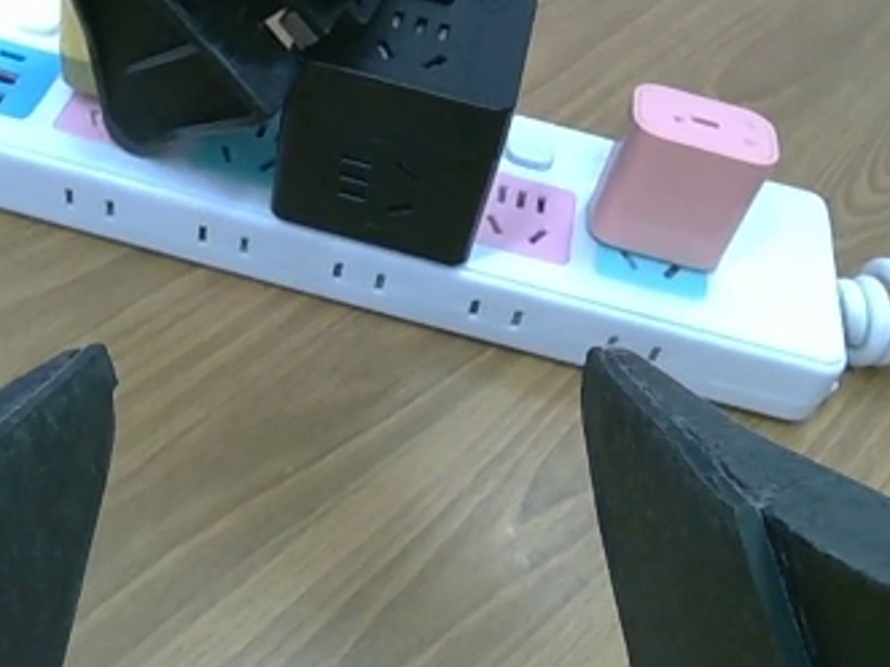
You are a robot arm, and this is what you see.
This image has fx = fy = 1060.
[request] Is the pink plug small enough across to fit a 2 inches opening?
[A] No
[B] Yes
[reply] [B] Yes
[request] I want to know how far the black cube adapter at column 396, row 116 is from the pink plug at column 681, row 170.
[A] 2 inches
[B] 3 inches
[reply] [B] 3 inches
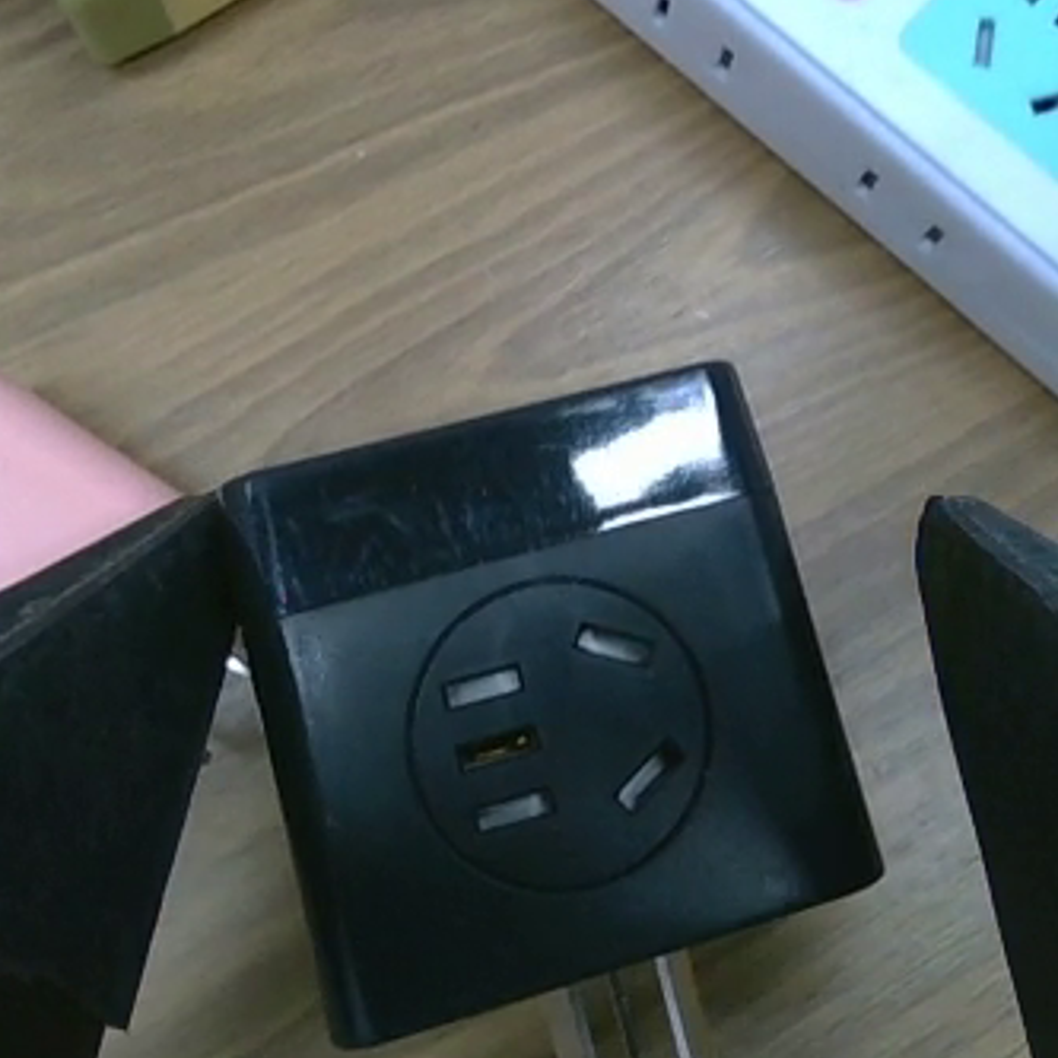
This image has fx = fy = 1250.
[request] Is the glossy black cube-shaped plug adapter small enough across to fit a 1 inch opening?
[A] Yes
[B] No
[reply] [B] No
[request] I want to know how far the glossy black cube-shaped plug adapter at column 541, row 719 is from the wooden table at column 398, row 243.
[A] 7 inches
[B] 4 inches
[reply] [B] 4 inches
